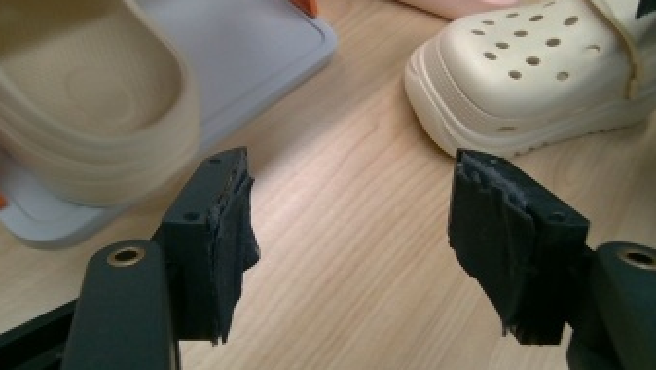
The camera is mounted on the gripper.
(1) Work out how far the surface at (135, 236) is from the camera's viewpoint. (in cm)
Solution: 21.3 centimetres.
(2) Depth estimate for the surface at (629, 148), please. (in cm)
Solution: The depth is 36.4 centimetres.
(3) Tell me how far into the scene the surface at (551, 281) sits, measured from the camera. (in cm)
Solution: About 7.6 centimetres from the camera.
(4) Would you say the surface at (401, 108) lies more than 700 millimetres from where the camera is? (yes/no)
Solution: No.
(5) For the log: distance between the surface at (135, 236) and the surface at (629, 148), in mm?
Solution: Roughly 388 millimetres in a straight line.
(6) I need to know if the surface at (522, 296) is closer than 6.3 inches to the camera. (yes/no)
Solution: Yes.
